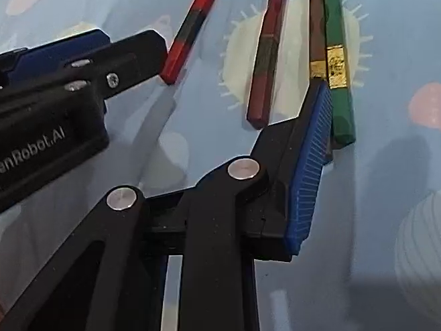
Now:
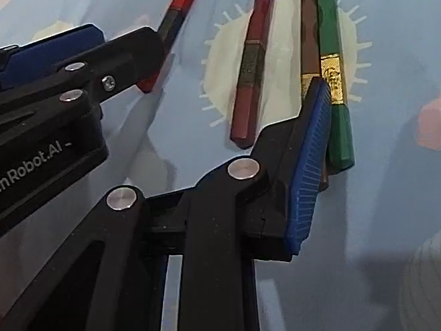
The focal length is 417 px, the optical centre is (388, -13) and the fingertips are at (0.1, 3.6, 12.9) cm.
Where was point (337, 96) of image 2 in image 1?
[341, 81]
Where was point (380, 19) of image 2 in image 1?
[380, 16]
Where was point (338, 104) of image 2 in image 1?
[342, 88]
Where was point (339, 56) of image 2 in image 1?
[343, 47]
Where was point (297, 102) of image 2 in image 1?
[301, 97]
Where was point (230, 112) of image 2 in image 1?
[246, 97]
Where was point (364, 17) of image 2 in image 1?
[366, 15]
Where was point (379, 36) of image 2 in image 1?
[379, 31]
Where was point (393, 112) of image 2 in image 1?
[391, 95]
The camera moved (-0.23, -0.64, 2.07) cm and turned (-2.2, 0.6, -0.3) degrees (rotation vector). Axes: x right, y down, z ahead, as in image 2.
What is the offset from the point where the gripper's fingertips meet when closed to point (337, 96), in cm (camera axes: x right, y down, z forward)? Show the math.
Match in image 1: (341, 81)
Lens distortion: small
Without the rotation = (341, 81) rotated by (2.2, -0.6, 0.3) degrees = (337, 64)
Parallax in y = 64 - 96 = -32 px
Pixels from centre = 64 - (-13) = 77 px
Depth = (focal length × move down - pixels from centre × move ahead) / parallax = (417 × (-0.64) - 77 × 2.07) / (-32) = (-266.88 - 159.39) / (-32) = -426.27 / (-32) = 13.3 cm
Right of the camera = (x - centre x) × depth / focal length = (337 - 388) × 13.3 / 417 = -1.6 cm
Down from the camera = (y - centre y) × depth / focal length = (96 - (-13)) × 13.3 / 417 = 3.5 cm
From the fingertips = (right, down, depth) - fingertips = (-1.6, 3.5, 13.3) - (0.1, 3.6, 12.9) = (-1.7, -0.1, 0.4) cm
Would the fingertips close on that exact spot? yes
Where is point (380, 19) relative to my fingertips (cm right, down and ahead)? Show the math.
Match in image 1: (380, 16)
Lens distortion: small
Without the rotation = (380, 16) rotated by (2.2, -0.6, 0.3) degrees = (376, 0)
Parallax in y = 0 - 19 = -19 px
Pixels from centre = 0 - (-13) = 13 px
Depth = (focal length × move down - pixels from centre × move ahead) / parallax = (417 × (-0.64) - 13 × 2.07) / (-19) = (-266.88 - 26.91) / (-19) = -293.79 / (-19) = 15.5 cm
Right of the camera = (x - centre x) × depth / focal length = (380 - 388) × 15.5 / 417 = -0.3 cm
Down from the camera = (y - centre y) × depth / focal length = (19 - (-13)) × 15.5 / 417 = 1.2 cm
From the fingertips = (right, down, depth) - fingertips = (-0.3, 1.2, 15.5) - (0.1, 3.6, 12.9) = (-0.4, -2.4, 2.6) cm
Would the fingertips close on that exact spot? no
